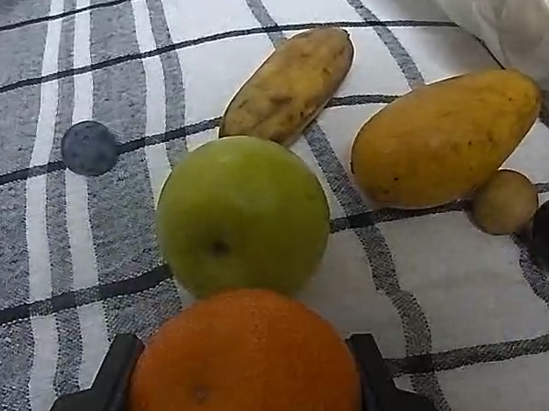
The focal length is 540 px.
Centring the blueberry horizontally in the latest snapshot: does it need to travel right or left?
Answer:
right
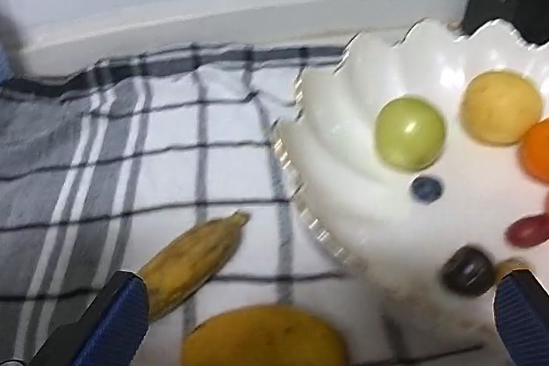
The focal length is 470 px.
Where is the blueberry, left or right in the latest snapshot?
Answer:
right
